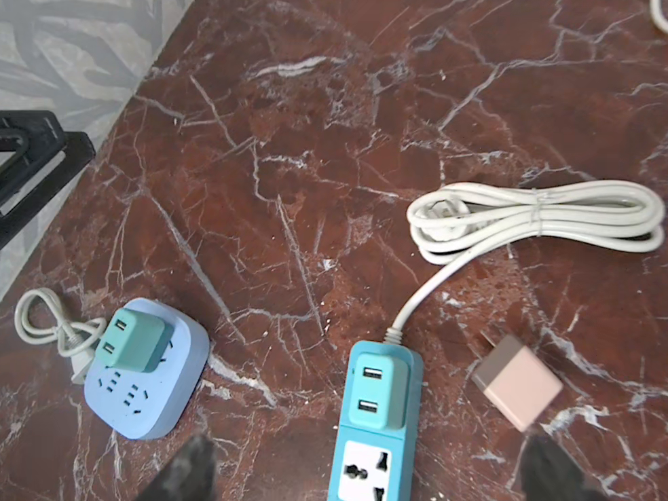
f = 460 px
Q: The teal plug at pixel (137, 337): how wide (meters)?
A: 0.050
Q: For this image, determine the depth of the teal plug at pixel (137, 337). Answer in meters.
A: 0.372
